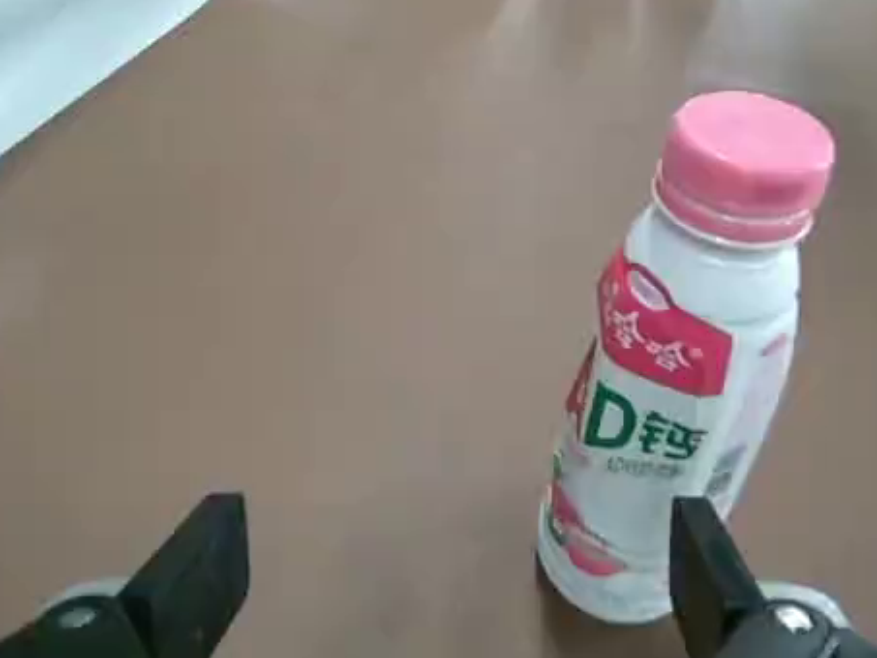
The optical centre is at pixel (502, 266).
from the fingertips to the bottle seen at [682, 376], what's the x, y, z offset in millimeters? axes are x right, y up, z forward.
(57, 21, 46)

